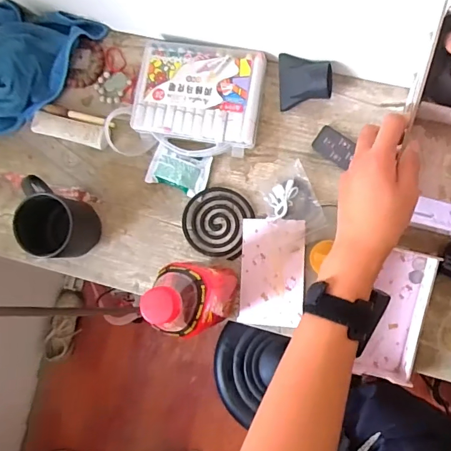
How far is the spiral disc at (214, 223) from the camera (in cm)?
67.3
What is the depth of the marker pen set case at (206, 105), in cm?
65.1
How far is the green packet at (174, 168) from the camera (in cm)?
66.4
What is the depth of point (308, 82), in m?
0.61
